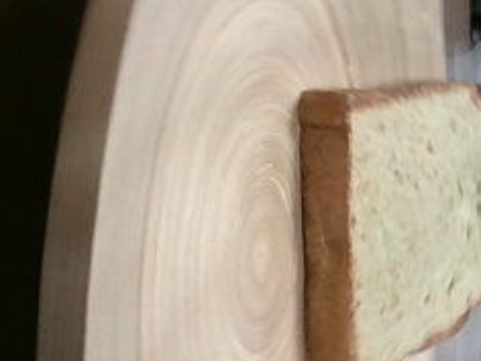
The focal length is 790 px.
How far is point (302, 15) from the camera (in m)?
0.25
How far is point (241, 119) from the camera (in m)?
0.22
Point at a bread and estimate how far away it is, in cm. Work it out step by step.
Pixel: (400, 162)
Opposite edges: (399, 87), (408, 356)
Size in pixels = sqrt((408 - 399)^2 + (356 - 87)^2) = 269 px
Physical size: about 11.1 cm
Depth = focal length * physical size / size in pixels = 790 * 11.1 / 269 = 32.6 cm
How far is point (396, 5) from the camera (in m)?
0.32
